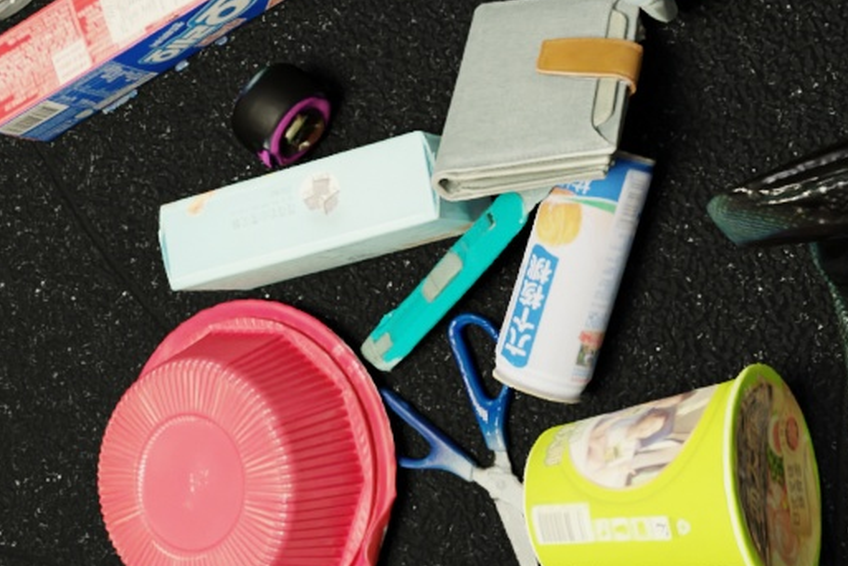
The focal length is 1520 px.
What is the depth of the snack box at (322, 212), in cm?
85.0
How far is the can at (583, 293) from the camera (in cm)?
80.4
